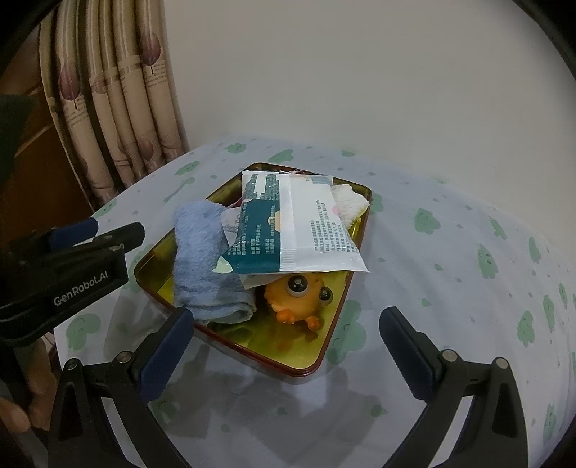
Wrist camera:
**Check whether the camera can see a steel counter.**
No.

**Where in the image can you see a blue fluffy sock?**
(202, 266)

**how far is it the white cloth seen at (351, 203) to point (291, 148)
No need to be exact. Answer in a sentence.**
In the real scene, the white cloth seen at (351, 203) and point (291, 148) are separated by 305 millimetres, point to point.

